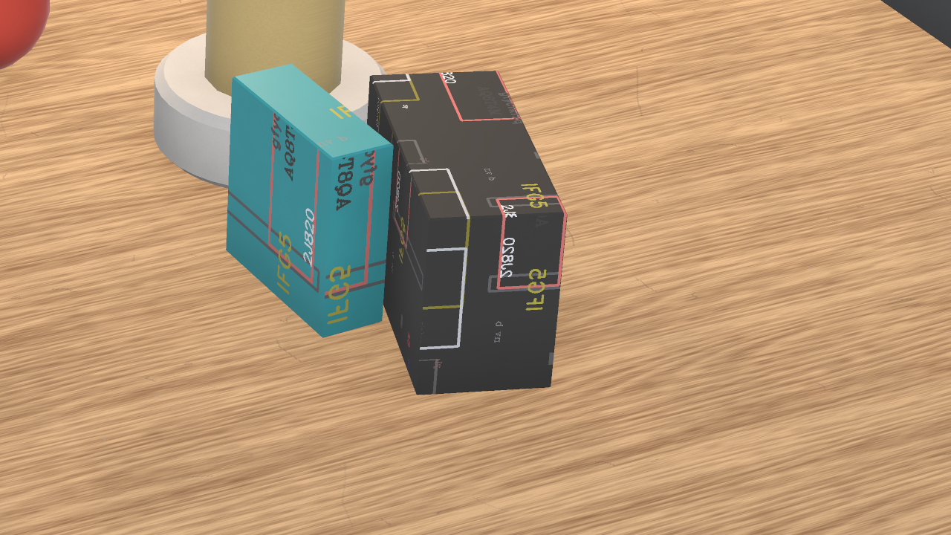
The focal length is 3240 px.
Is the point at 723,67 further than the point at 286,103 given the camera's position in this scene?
Yes

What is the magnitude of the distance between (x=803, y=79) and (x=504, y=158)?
1.003 ft

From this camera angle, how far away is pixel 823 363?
1345 mm

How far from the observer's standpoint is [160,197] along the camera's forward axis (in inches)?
56.20

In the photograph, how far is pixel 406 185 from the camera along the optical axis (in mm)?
1301

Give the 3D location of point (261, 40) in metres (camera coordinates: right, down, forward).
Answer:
(-0.093, -0.099, 1.420)

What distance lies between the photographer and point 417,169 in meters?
1.295

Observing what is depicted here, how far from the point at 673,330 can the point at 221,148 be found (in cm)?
22.0

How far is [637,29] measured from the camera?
1607 mm

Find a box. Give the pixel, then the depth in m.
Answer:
[468, 234], 1.268 m

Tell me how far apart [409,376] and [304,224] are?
7.6 centimetres

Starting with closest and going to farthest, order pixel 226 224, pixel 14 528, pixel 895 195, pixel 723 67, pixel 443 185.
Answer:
pixel 14 528 < pixel 443 185 < pixel 226 224 < pixel 895 195 < pixel 723 67

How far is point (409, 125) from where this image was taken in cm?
132.7

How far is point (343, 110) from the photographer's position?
4.358 feet

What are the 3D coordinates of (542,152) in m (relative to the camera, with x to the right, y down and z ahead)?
(0.031, -0.053, 1.488)

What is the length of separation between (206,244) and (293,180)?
0.283ft

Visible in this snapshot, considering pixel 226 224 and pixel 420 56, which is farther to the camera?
pixel 420 56

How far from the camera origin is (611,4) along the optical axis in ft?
5.346
